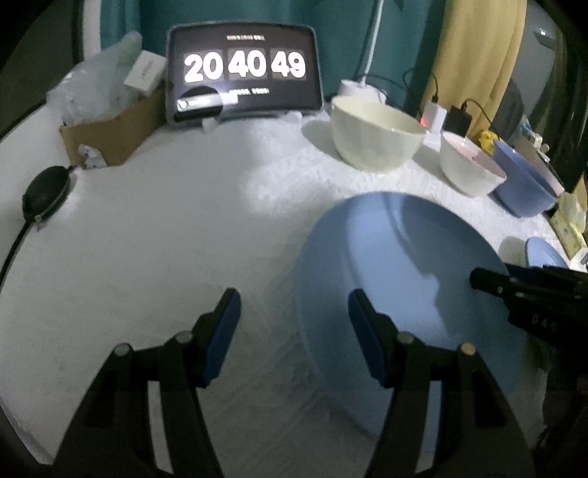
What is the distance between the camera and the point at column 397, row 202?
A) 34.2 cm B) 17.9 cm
B)
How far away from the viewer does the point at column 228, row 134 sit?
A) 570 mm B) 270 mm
B)
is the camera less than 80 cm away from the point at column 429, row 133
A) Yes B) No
A)
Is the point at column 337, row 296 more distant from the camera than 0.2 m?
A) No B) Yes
A)
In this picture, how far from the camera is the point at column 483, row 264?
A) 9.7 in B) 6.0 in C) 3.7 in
B)
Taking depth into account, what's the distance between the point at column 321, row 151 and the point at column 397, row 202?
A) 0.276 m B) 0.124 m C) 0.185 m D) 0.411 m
B)
